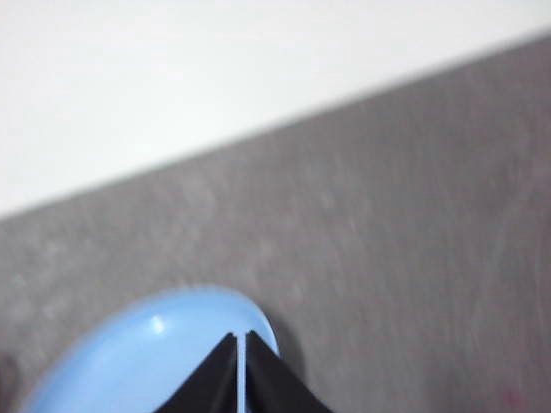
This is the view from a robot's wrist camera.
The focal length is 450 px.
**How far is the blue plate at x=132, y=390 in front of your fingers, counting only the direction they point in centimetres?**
17.2

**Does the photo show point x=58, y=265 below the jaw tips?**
no

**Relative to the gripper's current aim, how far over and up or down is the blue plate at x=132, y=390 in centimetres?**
left 8.1, down 15.8

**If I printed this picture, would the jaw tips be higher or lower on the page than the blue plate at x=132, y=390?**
higher

